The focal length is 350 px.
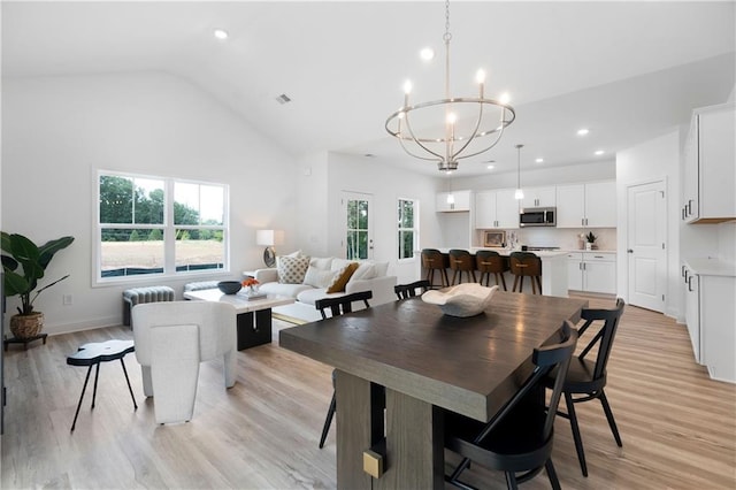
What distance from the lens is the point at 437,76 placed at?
402 cm

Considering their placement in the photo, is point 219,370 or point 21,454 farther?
point 219,370

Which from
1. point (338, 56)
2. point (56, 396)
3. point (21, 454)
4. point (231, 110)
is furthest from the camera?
point (231, 110)

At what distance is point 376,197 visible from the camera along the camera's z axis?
736cm

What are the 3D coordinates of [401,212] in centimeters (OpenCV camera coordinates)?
(78, -75, 812)

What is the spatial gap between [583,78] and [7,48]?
5743mm

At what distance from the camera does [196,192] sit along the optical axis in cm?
569

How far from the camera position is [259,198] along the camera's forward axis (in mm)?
6395

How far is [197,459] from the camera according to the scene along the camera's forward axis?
1.94 meters

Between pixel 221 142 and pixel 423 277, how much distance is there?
166 inches

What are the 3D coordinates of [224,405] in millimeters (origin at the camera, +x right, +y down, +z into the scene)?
(-1033, 1158, 2555)

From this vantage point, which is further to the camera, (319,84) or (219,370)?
(319,84)

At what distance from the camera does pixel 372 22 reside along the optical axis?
3600 mm

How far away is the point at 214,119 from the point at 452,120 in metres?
4.71

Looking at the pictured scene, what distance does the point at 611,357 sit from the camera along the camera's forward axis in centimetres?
345

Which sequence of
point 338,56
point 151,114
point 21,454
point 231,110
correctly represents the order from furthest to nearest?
point 231,110 > point 151,114 > point 338,56 > point 21,454

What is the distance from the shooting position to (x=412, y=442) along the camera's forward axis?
4.41 feet

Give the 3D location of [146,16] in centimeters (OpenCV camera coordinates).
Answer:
(-223, -229, 356)

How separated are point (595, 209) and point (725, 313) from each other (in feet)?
14.6

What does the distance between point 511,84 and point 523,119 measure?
88 centimetres

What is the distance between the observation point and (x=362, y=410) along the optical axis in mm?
1528

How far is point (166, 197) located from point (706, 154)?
20.9 ft

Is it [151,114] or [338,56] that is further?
[151,114]
